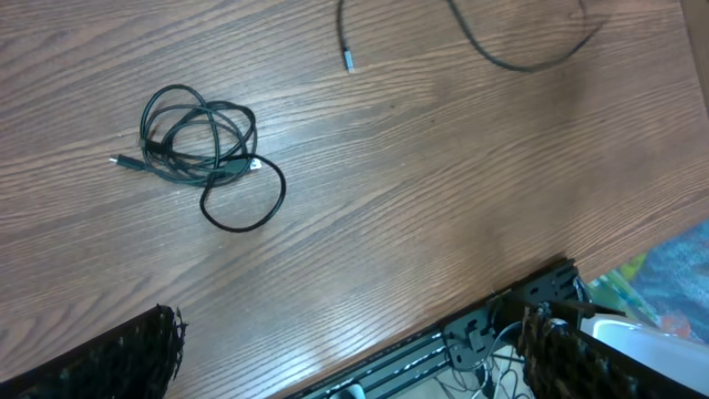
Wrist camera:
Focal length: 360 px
- What is the forward (approach-axis) distance from the jaw tips to the connector at [124, 161] in centimetres?
- 30.4 cm
- For alignment with the connector at [124, 161], would you move the gripper left or right?
- left
